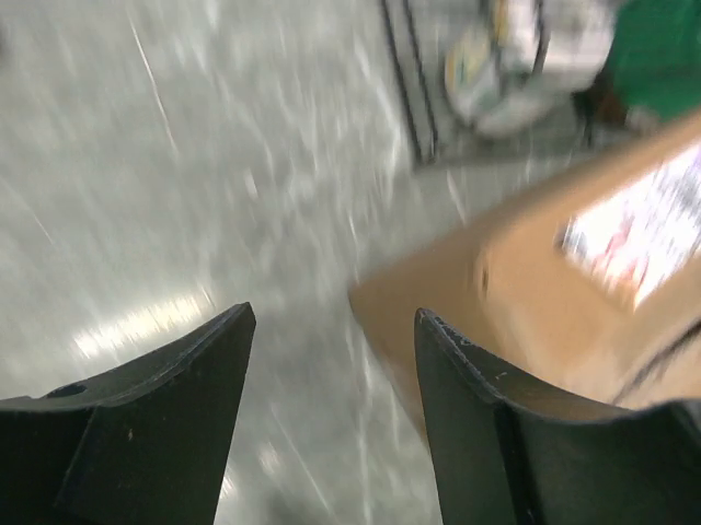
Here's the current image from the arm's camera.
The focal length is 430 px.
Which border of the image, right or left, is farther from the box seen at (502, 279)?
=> Left.
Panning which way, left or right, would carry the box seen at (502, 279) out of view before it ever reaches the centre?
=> Left.
